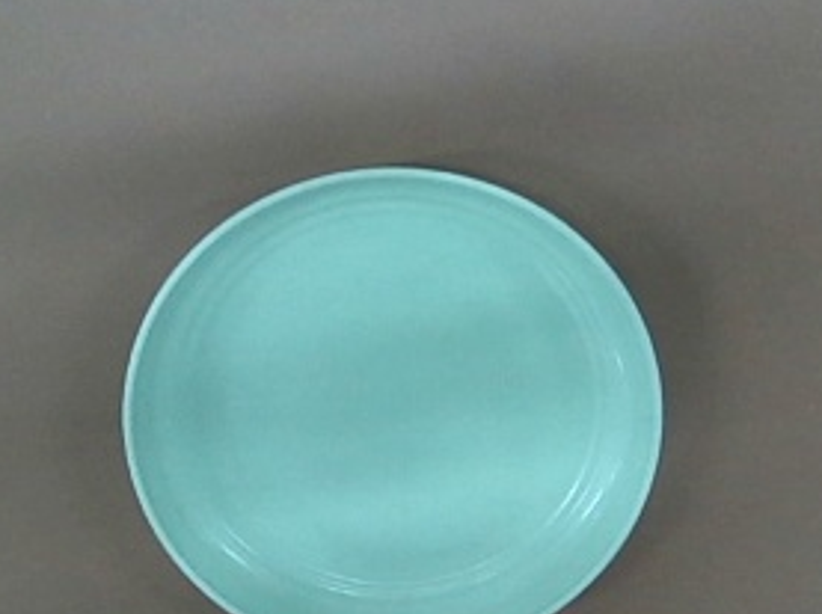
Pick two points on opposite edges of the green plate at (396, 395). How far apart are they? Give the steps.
Actual span ≈ 19.7 cm
Edge pixels: (123, 415), (660, 415)
Span in the image = 660 - 123 = 537 px
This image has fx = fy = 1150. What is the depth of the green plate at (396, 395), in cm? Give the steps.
Distance = focal length × actual span / span in the image = 1150 × 19.7 / 537 = 42.2 cm
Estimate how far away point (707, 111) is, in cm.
41.8
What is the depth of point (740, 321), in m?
0.44
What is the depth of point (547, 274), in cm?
42.5
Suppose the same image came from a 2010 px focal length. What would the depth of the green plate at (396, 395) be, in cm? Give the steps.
Distance = focal length × actual span / span in the image = 2010 × 19.7 / 537 = 73.7 cm
